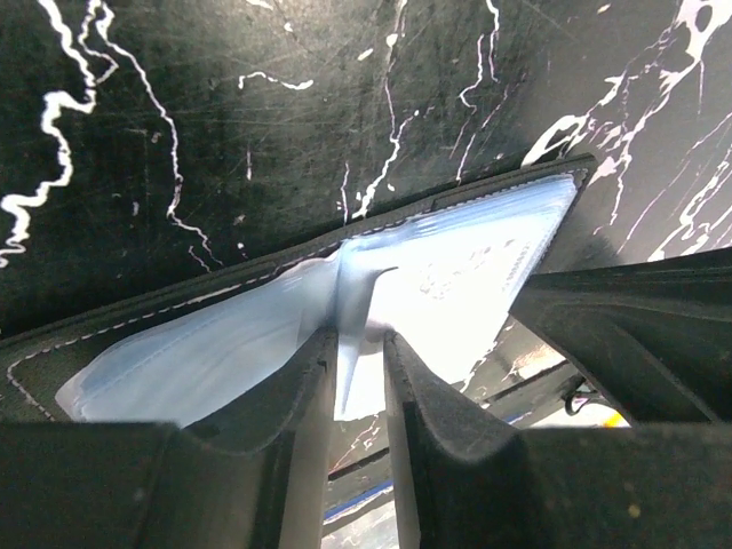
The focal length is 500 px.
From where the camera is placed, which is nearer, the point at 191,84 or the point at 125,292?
the point at 191,84

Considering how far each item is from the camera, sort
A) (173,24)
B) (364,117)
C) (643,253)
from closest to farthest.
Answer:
(173,24) → (364,117) → (643,253)

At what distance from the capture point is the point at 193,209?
0.093 m

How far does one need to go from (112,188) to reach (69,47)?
2.3 cm

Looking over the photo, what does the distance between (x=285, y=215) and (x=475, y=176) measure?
0.176 feet

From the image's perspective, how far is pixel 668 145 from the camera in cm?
17.6

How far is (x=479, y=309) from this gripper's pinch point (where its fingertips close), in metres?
0.041

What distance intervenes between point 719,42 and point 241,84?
14.2 cm

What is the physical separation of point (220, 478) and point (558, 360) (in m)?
0.336

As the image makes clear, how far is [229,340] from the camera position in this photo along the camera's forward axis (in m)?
0.118

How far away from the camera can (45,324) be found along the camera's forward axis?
0.312 feet

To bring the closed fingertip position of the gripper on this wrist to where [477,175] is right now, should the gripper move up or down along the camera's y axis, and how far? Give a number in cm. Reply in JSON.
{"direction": "up", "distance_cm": 4.5}

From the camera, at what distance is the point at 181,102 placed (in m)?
0.077

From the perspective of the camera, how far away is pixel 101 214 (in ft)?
0.275

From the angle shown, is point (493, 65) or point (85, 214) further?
point (493, 65)

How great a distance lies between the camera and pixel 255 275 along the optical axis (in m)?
0.111

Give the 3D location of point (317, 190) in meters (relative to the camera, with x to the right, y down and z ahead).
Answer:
(-0.010, -0.018, 0.105)

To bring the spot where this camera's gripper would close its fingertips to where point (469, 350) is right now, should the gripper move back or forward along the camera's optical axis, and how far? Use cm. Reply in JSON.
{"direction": "forward", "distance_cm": 2.9}

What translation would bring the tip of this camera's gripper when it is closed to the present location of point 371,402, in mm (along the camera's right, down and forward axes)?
(4, 26, 25)

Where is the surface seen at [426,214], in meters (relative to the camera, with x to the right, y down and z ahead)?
(0.015, -0.015, 0.126)

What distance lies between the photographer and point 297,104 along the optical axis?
0.286ft

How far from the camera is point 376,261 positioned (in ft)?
0.399

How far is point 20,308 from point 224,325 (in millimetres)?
40

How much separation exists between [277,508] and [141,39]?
2.56 inches

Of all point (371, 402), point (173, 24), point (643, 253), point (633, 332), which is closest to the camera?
point (173, 24)

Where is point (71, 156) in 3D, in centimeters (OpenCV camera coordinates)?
(-4.4, -1.8, 7.4)

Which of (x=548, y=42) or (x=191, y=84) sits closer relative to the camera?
(x=191, y=84)
